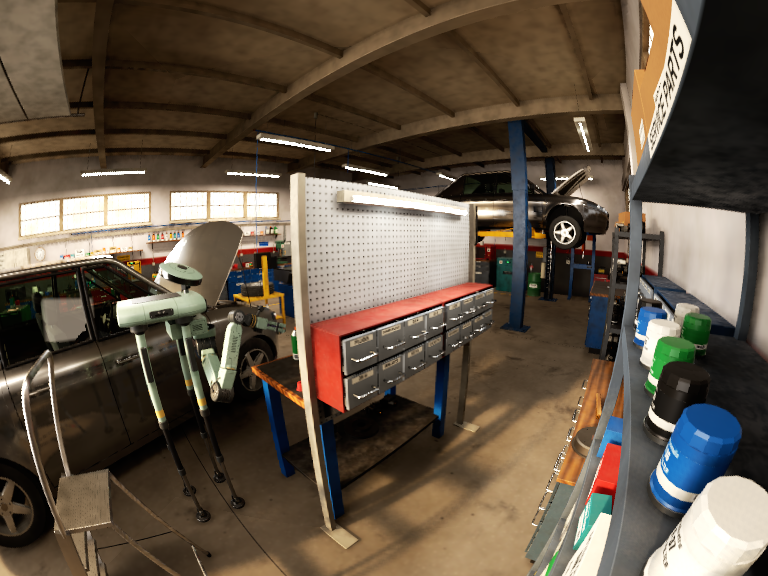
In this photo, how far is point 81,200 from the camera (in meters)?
4.42

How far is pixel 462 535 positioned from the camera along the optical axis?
129.1 centimetres

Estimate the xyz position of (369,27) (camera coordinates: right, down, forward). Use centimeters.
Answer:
(-15.4, -277.5, 246.4)

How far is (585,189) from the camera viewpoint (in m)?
7.00

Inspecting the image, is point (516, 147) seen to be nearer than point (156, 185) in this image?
Yes

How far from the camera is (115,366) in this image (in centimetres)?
140.7

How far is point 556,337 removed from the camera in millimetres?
4461

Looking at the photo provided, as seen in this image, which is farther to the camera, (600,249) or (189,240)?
(600,249)

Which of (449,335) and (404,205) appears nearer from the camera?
(404,205)

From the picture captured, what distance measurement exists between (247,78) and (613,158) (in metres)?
8.56

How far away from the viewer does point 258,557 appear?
3.580 feet

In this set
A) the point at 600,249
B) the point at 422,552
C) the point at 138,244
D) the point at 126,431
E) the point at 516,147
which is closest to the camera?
the point at 422,552

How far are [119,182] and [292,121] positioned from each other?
176.66 inches

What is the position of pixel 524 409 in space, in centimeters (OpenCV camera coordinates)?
(133.0, 115.0, 256.0)

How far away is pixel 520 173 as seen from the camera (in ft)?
14.91

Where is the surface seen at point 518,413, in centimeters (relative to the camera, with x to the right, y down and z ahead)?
(124.3, 116.0, 250.7)

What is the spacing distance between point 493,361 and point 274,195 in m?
7.63

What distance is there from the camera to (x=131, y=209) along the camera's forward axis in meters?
5.46

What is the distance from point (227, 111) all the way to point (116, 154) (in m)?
3.59

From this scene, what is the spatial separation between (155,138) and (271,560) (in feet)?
23.24

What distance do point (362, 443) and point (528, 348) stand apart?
3143 mm

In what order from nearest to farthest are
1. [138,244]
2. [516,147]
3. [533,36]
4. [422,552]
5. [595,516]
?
1. [595,516]
2. [422,552]
3. [533,36]
4. [516,147]
5. [138,244]

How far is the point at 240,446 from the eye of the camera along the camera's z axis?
2053 mm
